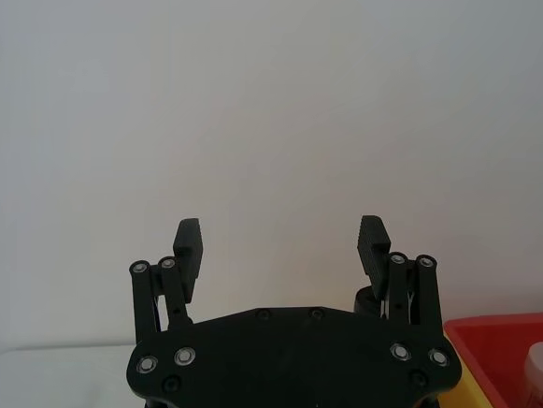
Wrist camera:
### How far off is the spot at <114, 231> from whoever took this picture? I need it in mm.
That's 405 millimetres.

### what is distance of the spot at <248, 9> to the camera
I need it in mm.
I'd estimate 340 millimetres.

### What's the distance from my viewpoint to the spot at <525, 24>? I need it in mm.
It's about 364 millimetres away.

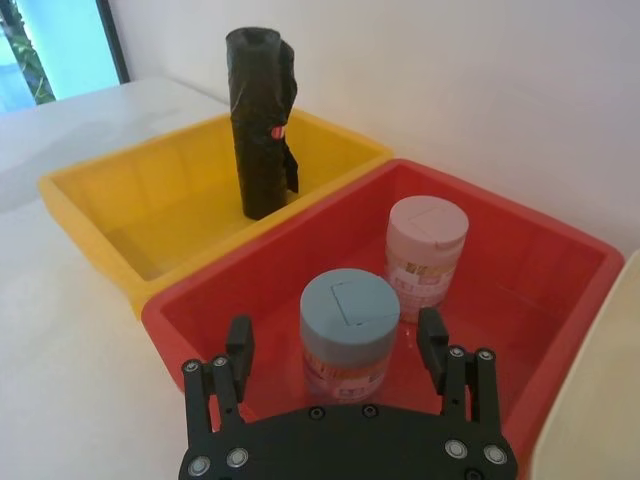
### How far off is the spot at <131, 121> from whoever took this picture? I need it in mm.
That's 547 millimetres.

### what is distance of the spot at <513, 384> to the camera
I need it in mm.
I'd estimate 249 millimetres.

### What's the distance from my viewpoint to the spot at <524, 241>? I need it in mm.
It's about 281 millimetres away.

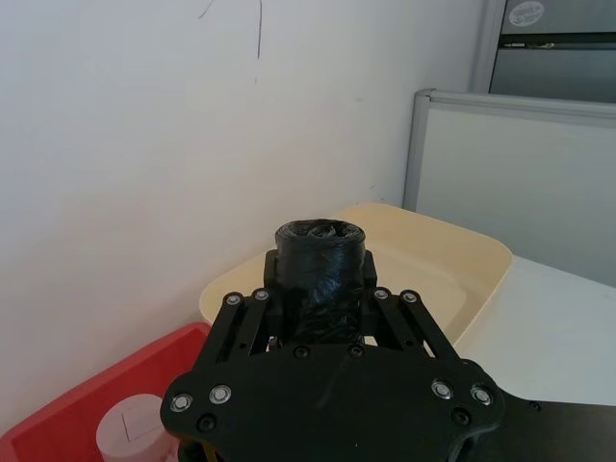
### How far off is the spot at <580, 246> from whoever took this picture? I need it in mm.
That's 655 millimetres.

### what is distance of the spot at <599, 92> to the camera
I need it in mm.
I'd estimate 767 millimetres.

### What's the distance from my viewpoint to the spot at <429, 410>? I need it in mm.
It's about 89 millimetres away.

